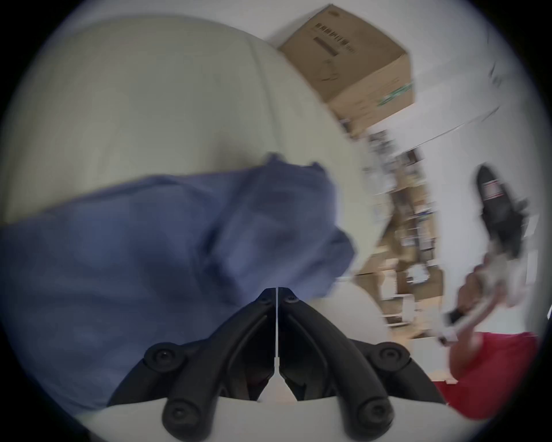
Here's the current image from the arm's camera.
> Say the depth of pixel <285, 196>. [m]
Approximately 0.144 m.
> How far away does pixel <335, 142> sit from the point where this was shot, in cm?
Approximately 44.6 cm.
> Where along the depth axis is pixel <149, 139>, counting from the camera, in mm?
Approximately 105 mm.
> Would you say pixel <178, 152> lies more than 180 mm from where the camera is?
No.
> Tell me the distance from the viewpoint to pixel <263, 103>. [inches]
Approximately 9.6 in.
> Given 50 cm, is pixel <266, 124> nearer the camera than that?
Yes.
